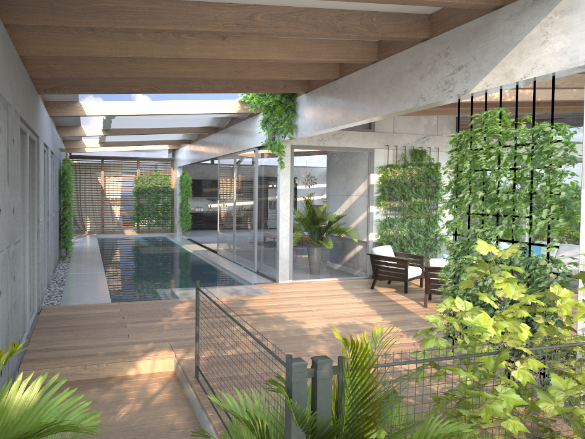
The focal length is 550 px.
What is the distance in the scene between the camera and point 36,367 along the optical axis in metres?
5.36

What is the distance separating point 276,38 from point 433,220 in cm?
635

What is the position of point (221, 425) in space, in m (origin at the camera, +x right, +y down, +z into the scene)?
(-0.53, 1.53, 4.08)

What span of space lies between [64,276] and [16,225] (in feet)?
20.8

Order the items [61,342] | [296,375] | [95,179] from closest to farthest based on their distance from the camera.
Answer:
[296,375]
[61,342]
[95,179]

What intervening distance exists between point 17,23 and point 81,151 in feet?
55.5

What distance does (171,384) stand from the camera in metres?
5.43

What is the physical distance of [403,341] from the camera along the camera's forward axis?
648cm

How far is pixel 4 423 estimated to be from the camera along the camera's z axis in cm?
225

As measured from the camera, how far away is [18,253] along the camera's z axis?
5341mm

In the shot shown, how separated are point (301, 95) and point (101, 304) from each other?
470 centimetres

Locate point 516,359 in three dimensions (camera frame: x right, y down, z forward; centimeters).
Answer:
(196, 122, 483)

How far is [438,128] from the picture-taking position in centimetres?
1166

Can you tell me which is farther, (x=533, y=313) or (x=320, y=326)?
(x=320, y=326)

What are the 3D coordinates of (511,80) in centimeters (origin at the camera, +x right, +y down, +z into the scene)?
(190, -121, 476)

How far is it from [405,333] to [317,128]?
3564 millimetres

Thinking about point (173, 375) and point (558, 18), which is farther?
point (173, 375)

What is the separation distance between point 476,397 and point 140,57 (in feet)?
15.7

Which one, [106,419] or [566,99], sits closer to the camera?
[106,419]

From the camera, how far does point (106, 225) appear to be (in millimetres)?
22721

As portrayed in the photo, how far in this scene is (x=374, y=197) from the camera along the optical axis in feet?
36.8

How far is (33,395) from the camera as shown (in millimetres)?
2297

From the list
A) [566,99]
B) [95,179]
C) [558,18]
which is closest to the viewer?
[558,18]
